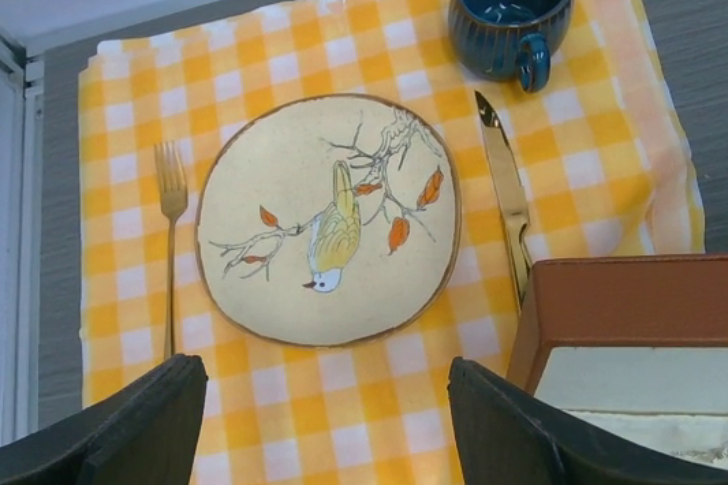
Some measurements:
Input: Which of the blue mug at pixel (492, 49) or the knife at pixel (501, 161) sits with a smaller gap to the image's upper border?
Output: the blue mug
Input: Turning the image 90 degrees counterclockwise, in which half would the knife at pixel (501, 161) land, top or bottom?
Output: top
